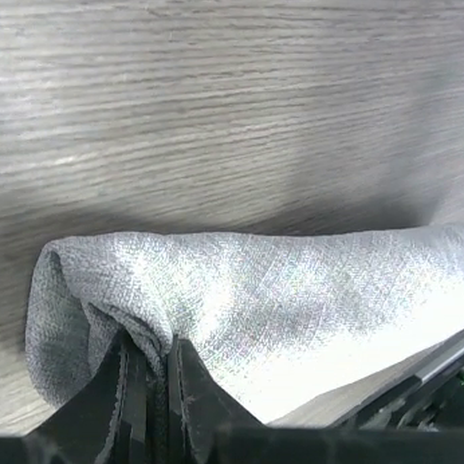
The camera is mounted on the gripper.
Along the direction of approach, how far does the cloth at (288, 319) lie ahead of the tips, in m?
0.018 meters.

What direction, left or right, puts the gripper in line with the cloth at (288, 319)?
Right.

